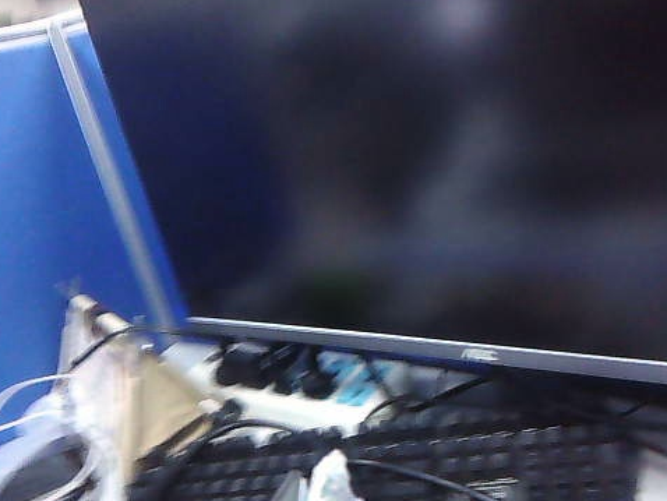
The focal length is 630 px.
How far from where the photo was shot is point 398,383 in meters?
0.652

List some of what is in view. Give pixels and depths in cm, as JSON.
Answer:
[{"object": "keyboard", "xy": [415, 486], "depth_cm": 49.5}, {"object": "monitor", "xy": [470, 123], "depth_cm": 39.7}]

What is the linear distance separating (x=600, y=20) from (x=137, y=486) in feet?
1.751

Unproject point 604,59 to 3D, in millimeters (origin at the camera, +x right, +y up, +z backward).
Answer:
(149, 105, -340)

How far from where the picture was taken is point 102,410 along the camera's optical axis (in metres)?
0.664

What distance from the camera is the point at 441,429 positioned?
0.538m

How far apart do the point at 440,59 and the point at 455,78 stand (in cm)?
1.5

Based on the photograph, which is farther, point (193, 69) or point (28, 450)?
point (28, 450)

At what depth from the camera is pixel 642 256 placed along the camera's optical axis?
0.377 m

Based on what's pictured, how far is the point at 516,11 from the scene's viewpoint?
35.3 centimetres

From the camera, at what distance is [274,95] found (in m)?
0.468

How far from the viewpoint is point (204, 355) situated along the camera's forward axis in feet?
2.677

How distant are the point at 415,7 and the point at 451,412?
34.5 cm

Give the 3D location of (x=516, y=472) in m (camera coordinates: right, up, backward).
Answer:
(0.138, -0.167, -0.478)

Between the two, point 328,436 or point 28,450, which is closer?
point 328,436

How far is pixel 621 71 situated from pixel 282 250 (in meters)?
0.297

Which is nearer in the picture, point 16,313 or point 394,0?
point 394,0

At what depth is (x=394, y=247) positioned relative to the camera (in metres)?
0.472
